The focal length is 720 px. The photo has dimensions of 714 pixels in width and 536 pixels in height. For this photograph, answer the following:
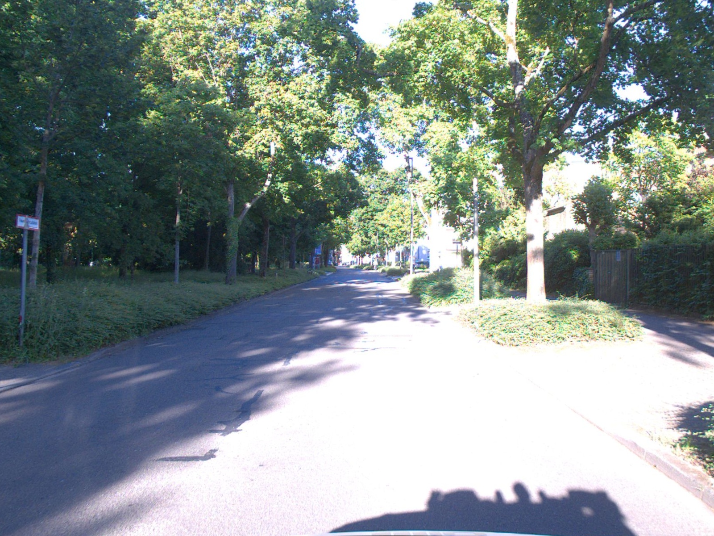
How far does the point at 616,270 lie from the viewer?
2247 centimetres

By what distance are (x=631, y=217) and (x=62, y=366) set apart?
21.3m

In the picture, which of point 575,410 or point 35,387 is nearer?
point 575,410

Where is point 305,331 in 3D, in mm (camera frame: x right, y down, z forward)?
(-1155, 1370, 16392)

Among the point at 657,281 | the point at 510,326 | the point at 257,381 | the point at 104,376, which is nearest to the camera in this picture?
the point at 257,381

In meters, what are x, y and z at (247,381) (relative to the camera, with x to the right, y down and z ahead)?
(-1.48, 1.46, 9.80)

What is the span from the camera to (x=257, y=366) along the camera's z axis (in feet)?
37.0

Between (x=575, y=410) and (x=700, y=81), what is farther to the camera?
(x=700, y=81)

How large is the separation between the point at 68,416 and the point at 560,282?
76.6 ft

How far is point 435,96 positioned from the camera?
1702 cm

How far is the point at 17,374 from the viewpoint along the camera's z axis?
10.8 meters

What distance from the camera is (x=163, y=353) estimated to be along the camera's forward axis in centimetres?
1332

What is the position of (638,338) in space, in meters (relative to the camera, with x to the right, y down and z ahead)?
(5.12, 1.22, 12.88)

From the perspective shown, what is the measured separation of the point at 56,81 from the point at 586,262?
64.4 feet

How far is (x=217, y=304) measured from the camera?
24.0 meters

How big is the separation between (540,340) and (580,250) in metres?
14.9

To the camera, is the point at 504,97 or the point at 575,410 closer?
the point at 575,410

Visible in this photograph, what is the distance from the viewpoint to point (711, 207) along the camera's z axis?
964 inches

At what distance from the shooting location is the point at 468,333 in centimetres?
1602

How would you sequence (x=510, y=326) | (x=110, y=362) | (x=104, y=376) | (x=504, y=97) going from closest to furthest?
(x=104, y=376), (x=110, y=362), (x=510, y=326), (x=504, y=97)

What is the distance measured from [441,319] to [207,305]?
22.9 ft

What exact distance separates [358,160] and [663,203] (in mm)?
24434

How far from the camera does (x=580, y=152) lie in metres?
14.6
